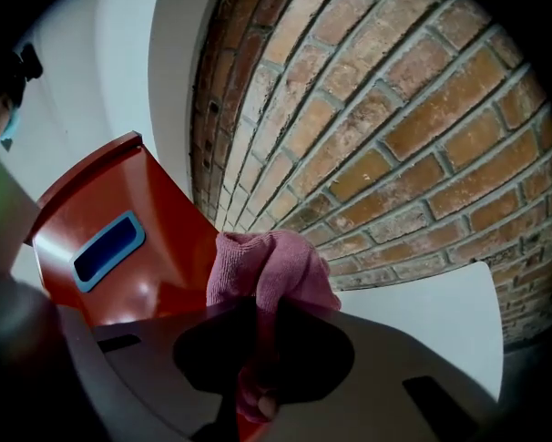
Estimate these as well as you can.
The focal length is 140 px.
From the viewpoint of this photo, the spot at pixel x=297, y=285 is 3.9 in away.
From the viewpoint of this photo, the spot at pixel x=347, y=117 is 6.4 in away.
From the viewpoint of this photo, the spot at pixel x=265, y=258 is 4.0 in away.
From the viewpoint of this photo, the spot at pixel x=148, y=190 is 4.3 in away.
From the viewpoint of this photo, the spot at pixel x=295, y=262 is 3.9 in away.
